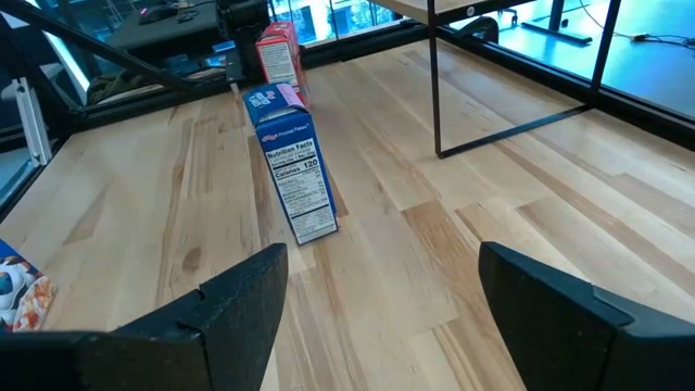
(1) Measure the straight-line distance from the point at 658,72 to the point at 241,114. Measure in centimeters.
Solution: approx. 269.0 centimeters
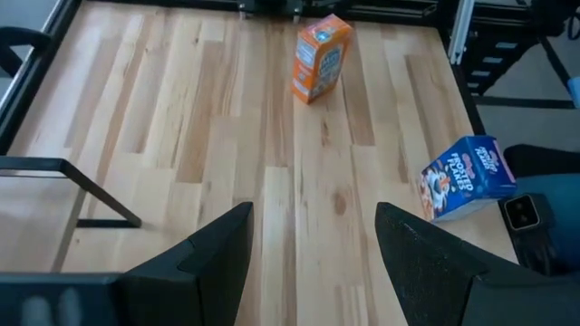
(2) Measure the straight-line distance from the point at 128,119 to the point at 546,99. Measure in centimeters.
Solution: approx. 233.5 centimeters
